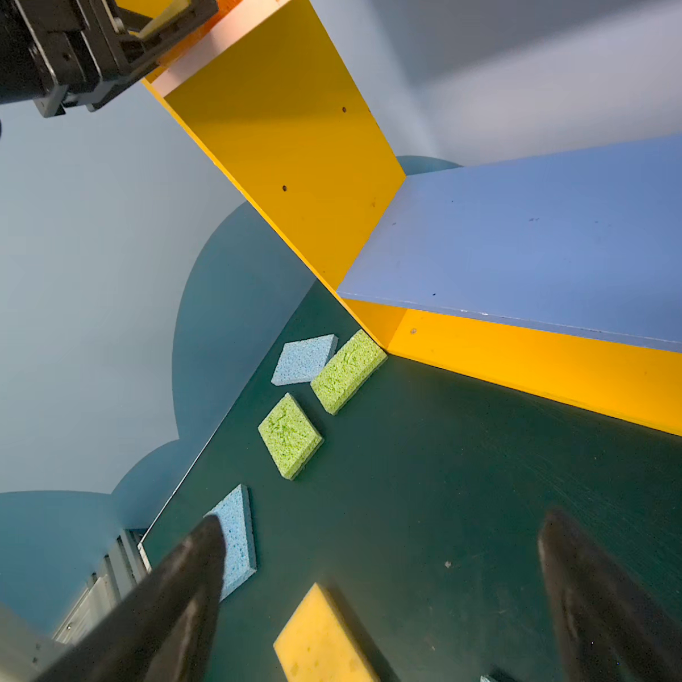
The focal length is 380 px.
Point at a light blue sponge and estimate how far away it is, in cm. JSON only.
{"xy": [232, 510], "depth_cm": 55.9}
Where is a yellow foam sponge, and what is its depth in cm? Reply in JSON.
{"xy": [320, 655], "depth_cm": 37.8}
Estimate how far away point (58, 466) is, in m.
0.624
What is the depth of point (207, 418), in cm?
77.3
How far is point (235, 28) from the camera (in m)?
0.254
